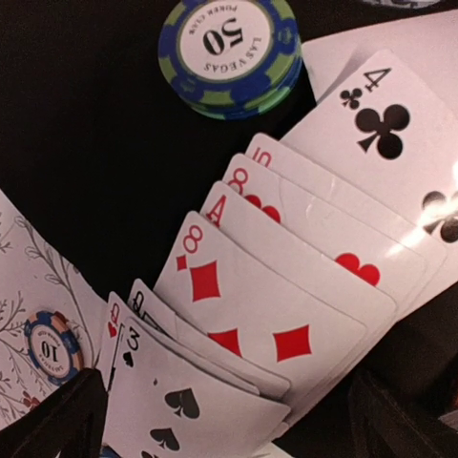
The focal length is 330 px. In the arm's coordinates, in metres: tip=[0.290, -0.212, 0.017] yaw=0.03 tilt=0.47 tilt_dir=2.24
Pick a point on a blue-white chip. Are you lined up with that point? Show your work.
Blue-white chip: at (54, 352)
Where the gripper would land: (228, 389)
Gap right in the image ≈ -0.089 m
Gap up in the image ≈ -0.010 m (measured parallel to the ground, though from here the point appears above the landing spot)
Image right, in the arm's axes = (cos(yaw), sin(yaw)) = (cos(0.03), sin(0.03)) = (1.000, 0.030)
Image up, in the arm's axes = (-sin(yaw), cos(yaw)) = (-0.030, 1.000)
Move = gap right × image right + gap up × image up = -0.089 × (1.000, 0.030) + (-0.010) × (-0.030, 1.000) = (-0.089, -0.013) m
Goal = tip + move = (0.290, -0.212) + (-0.089, -0.013) = (0.201, -0.225) m
Distance to move = √((-0.089)² + (-0.013)²) = 0.090 m
Lined up (within 0.02 m)? 0.090 ≥ 0.02, so no
